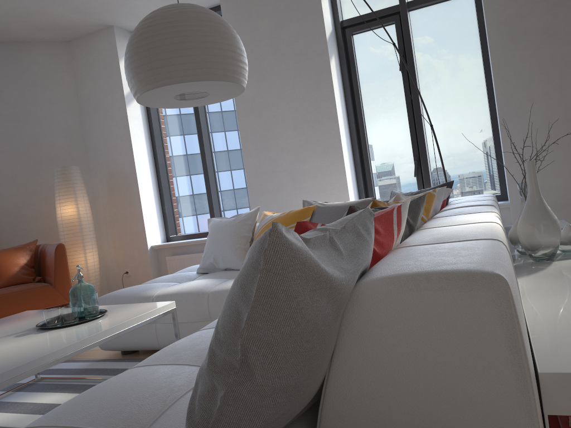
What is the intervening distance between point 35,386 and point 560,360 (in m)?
2.88

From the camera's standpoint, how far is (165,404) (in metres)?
1.24

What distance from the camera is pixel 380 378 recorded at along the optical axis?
2.90 ft

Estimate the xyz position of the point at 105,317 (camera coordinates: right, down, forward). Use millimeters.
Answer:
(-874, 503, 2404)

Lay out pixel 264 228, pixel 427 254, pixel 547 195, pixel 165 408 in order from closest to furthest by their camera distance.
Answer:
pixel 427 254 < pixel 165 408 < pixel 264 228 < pixel 547 195

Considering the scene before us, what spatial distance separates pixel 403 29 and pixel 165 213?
3.18 m

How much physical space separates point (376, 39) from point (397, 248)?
3.91 m

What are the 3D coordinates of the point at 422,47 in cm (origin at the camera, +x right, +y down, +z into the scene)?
(127, -154, 455)

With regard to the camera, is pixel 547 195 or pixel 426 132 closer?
pixel 547 195

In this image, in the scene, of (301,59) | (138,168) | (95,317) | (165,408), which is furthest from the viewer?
(138,168)

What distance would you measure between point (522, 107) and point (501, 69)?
0.34 m

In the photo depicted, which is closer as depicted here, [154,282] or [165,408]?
[165,408]

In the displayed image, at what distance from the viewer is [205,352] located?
5.29ft

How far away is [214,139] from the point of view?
5.46m

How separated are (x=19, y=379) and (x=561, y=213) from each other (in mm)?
3755

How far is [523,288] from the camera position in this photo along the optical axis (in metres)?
1.56

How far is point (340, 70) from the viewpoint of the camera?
4718mm

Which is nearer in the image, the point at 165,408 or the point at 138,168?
the point at 165,408

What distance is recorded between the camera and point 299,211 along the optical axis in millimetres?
3478

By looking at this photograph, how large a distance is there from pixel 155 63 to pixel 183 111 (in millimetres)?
3498

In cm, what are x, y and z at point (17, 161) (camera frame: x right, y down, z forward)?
(-289, -56, 532)

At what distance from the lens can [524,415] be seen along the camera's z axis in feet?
2.63

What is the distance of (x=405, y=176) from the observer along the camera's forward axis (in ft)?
15.5
